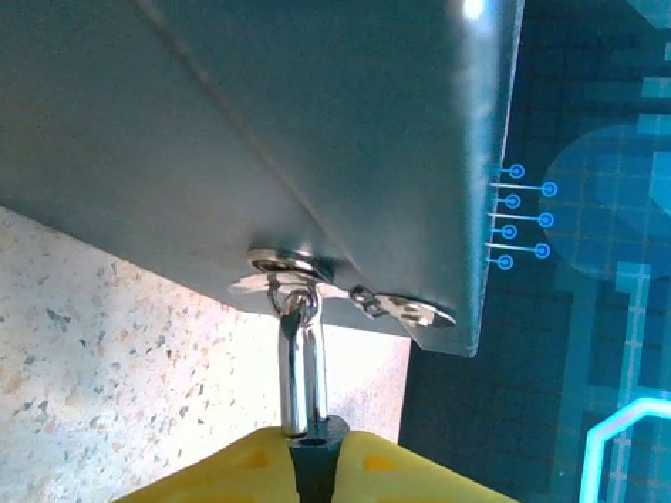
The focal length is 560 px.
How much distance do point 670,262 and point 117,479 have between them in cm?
65.1

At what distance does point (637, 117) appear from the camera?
25.53 inches

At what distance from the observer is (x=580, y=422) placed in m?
0.62

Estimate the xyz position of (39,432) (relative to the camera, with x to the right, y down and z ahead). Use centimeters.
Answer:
(-5.5, 3.4, 10.0)

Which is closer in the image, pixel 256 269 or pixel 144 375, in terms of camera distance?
pixel 256 269

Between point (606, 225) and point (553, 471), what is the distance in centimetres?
28.4

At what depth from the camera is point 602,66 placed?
665 mm

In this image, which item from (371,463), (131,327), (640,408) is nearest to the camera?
(371,463)

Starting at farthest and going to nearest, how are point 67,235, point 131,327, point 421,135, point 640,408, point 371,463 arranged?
1. point 640,408
2. point 131,327
3. point 67,235
4. point 371,463
5. point 421,135

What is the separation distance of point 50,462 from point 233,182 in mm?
74

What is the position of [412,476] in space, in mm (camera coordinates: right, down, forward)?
(10, 30, 74)

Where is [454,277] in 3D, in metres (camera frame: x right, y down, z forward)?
(0.020, 0.004, 0.094)

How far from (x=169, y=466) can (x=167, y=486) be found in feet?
0.28

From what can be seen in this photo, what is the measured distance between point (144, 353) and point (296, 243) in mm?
62

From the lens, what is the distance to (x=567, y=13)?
682mm

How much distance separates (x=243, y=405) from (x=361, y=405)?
21.5 cm

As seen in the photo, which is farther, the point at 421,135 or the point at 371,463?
the point at 371,463

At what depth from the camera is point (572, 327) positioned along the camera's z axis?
0.64 metres

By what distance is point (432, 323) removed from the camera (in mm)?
125

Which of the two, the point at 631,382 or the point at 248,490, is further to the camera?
the point at 631,382

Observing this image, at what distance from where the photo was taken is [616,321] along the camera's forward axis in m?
0.63

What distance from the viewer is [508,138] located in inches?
26.90

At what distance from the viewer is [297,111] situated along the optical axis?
51 millimetres
